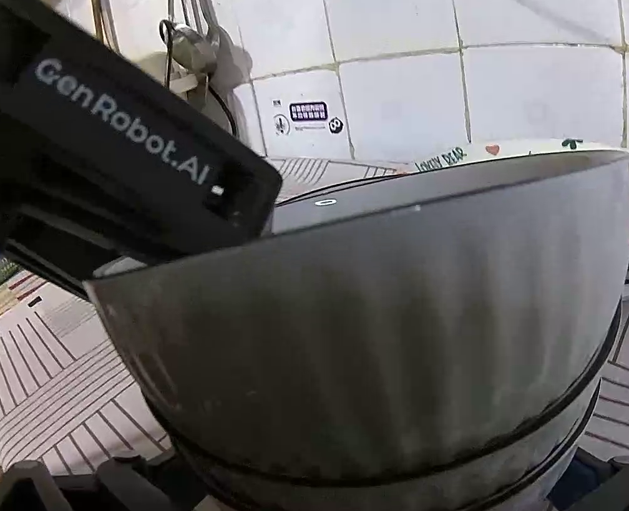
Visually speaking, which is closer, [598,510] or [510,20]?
[598,510]

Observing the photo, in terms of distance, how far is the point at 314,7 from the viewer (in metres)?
0.474

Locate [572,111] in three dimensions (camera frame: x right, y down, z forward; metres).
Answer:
(0.216, -0.133, 0.344)

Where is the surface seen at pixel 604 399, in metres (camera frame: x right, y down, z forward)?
(0.115, 0.055, 0.152)

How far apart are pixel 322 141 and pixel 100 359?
379 mm

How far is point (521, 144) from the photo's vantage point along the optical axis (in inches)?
12.90

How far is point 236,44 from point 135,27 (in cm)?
27.5

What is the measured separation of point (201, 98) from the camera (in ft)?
1.994

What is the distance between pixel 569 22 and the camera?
1.013ft

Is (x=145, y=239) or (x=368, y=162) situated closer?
(x=145, y=239)

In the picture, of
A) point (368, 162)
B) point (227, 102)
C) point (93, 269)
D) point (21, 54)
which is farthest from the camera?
point (227, 102)

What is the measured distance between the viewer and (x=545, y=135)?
371mm

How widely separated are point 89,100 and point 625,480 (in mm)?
111

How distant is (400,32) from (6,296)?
0.523m

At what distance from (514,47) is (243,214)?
38.0 cm

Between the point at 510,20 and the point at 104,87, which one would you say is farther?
the point at 510,20

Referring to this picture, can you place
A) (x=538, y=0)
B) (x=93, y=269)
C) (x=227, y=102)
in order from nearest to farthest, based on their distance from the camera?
(x=93, y=269) < (x=538, y=0) < (x=227, y=102)

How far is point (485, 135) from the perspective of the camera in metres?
0.413

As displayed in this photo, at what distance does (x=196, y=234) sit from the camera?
0.072 m

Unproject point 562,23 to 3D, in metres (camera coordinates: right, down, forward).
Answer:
(0.195, -0.204, 0.313)

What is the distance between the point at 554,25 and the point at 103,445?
1.424 feet

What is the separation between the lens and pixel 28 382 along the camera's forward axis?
0.274 meters

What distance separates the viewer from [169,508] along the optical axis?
68 millimetres
